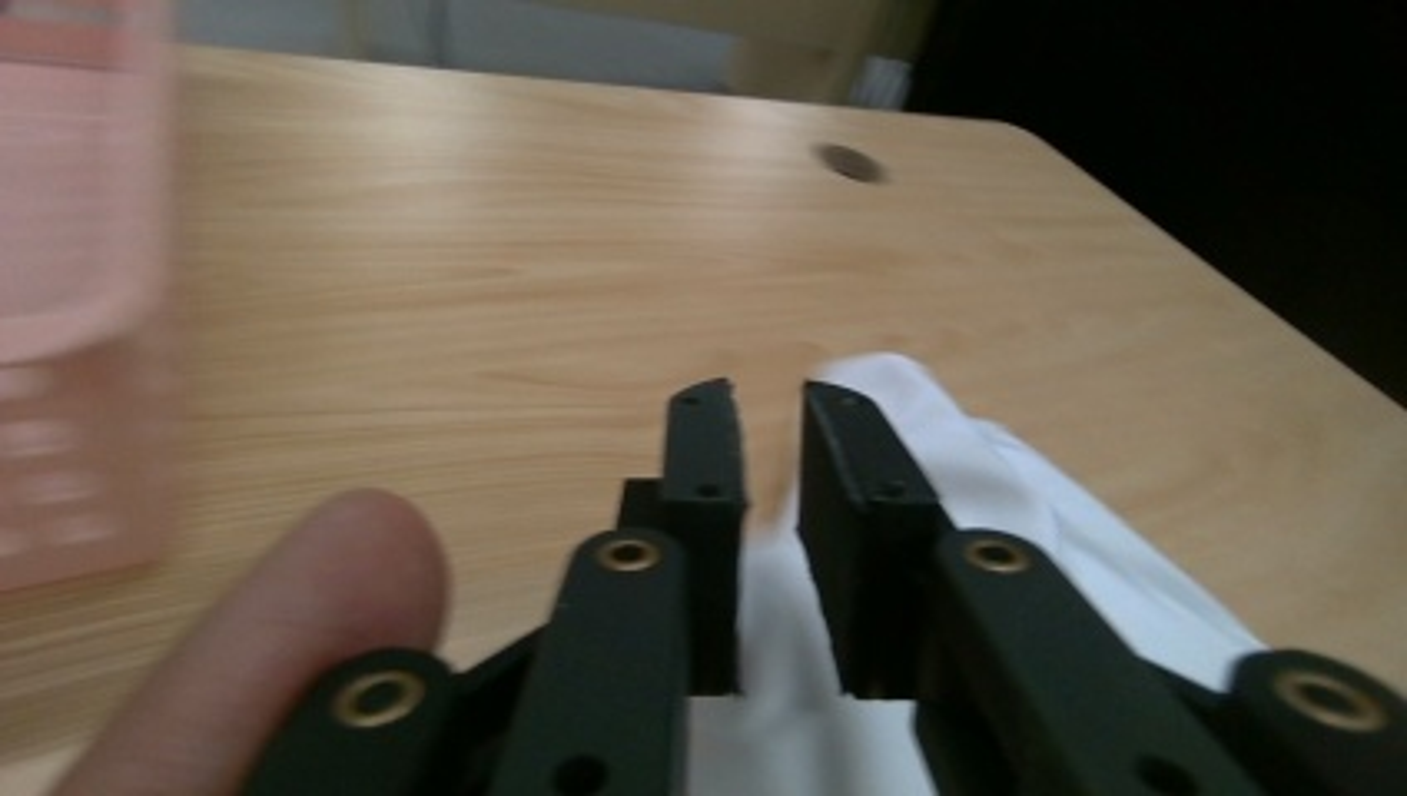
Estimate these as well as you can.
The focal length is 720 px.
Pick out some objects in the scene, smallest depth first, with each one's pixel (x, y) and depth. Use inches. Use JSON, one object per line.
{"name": "pink plastic basket", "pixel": [87, 376], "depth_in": 5.0}
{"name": "white cloth", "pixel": [794, 731], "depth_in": 7.5}

